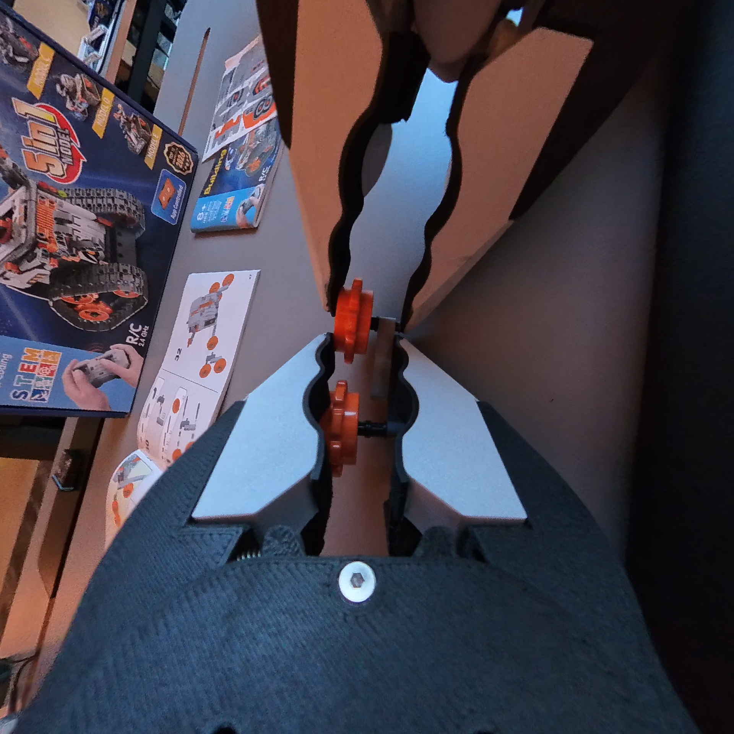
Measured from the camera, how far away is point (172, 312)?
32.9cm

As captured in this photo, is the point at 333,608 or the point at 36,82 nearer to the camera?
the point at 333,608

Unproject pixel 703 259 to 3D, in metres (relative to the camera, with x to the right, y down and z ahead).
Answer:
(0.092, -0.029, 0.084)

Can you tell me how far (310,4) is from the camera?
7.7 cm

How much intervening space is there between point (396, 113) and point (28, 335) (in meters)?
0.354

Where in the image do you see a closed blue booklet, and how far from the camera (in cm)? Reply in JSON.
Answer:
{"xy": [238, 190], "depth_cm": 28.2}

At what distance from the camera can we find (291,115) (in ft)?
0.306

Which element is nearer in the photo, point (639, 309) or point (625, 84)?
point (625, 84)

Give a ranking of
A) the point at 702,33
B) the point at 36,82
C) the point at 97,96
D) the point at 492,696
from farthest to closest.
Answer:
the point at 97,96
the point at 36,82
the point at 702,33
the point at 492,696

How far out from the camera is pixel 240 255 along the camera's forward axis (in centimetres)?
26.7

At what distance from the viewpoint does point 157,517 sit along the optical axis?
0.064 metres

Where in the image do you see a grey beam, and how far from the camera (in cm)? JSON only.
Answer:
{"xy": [384, 358], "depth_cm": 14.0}

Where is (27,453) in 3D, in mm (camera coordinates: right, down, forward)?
(-1409, 361, 1279)

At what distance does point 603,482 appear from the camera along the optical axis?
0.100 metres

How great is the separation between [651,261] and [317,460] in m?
0.127

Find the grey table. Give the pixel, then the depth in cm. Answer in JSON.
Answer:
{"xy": [286, 246], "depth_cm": 23.0}

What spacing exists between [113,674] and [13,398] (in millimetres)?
357

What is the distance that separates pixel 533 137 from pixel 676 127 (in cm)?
5.9

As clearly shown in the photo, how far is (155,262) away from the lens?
13.43 inches

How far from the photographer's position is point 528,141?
8.3 centimetres

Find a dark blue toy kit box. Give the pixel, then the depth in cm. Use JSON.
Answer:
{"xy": [79, 238], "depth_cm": 28.9}

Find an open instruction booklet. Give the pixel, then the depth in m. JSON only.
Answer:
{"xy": [210, 337], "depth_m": 0.266}
